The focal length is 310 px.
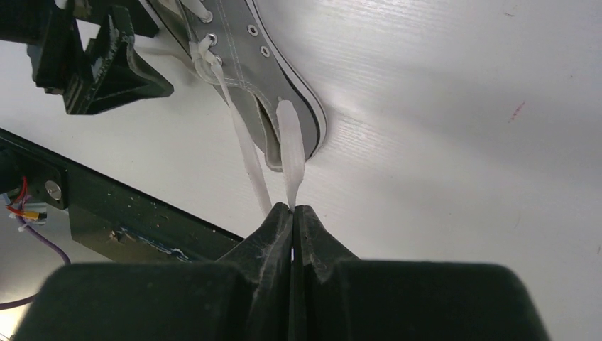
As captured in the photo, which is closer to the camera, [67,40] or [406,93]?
[67,40]

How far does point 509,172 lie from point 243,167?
9.25 inches

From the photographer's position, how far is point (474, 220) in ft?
0.841

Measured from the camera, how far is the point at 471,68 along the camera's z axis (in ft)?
0.723

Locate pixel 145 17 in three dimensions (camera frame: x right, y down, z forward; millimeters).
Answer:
(-137, -136, 271)

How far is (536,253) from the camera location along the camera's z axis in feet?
0.815

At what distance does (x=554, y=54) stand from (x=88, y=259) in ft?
2.001

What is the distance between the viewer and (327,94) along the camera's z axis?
0.262 m

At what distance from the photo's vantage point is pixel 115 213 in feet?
1.356

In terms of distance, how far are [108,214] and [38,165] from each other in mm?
121

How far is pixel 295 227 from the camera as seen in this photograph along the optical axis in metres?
0.108

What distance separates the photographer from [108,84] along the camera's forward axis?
0.737 feet

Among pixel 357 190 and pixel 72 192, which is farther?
pixel 72 192

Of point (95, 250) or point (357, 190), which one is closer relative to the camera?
point (357, 190)

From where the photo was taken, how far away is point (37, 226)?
49.3 cm

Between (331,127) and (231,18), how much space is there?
11.8 centimetres

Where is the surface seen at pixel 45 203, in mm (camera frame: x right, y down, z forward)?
(-383, 52, 459)
